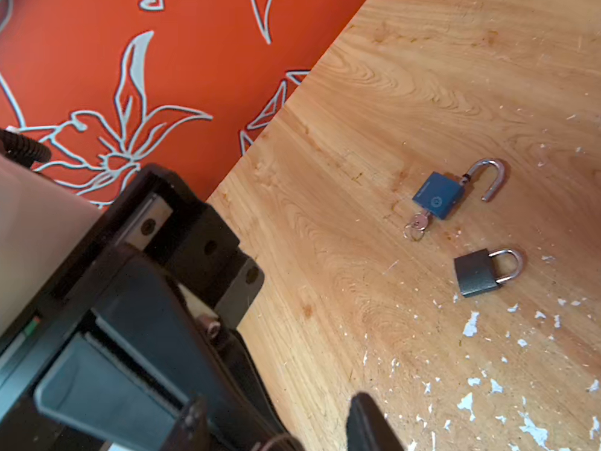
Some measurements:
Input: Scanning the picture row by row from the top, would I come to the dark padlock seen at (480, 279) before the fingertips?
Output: Yes.
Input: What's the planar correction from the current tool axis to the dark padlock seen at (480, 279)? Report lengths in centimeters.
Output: Right by 16.4 cm, then down by 12.3 cm.
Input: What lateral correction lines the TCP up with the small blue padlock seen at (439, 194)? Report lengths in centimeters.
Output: Right by 15.8 cm.
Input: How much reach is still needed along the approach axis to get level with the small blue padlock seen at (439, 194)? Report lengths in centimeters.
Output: Approx. 28.1 cm.
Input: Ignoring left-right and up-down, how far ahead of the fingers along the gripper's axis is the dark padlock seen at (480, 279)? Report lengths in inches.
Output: Approx. 7.6 in.
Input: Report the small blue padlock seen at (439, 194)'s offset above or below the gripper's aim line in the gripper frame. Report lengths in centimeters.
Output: Down by 9.6 cm.
